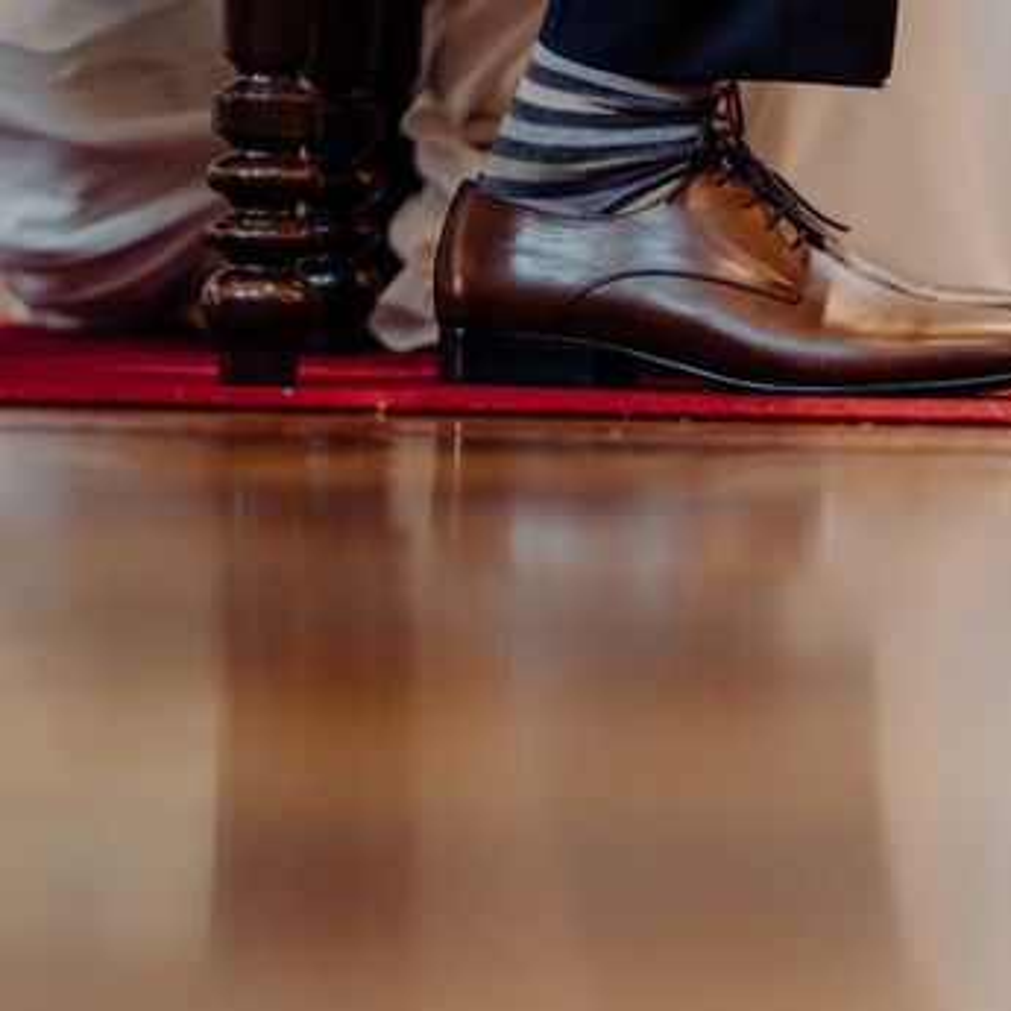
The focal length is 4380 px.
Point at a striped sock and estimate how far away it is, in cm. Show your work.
Pixel: (593, 139)
Endpoints: (490, 150), (707, 127)
Size in the image = √((707 - 490)² + (150 - 127)²) = 218 px
Physical size ≈ 10.1 cm
Depth = focal length · physical size / size in the image = 4380 · 10.1 / 218 = 202.9 cm
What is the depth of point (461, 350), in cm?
209.6
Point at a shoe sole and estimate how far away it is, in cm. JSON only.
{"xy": [631, 364], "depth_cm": 208.7}
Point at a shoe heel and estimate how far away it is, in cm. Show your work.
Pixel: (514, 358)
Endpoints: (438, 356), (599, 367)
Size in the image = √((599 - 438)² + (367 - 356)²) = 161 px
Physical size ≈ 7.7 cm
Depth = focal length · physical size / size in the image = 4380 · 7.7 / 161 = 209.5 cm
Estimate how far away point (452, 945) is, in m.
1.085
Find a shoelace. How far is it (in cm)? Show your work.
Pixel: (760, 174)
Endpoints: (710, 118), (821, 244)
Size in the image = √((821 - 710)² + (244 - 118)²) = 168 px
Physical size ≈ 7.9 cm
Depth = focal length · physical size / size in the image = 4380 · 7.9 / 168 = 206.0 cm
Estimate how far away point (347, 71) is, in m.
2.373
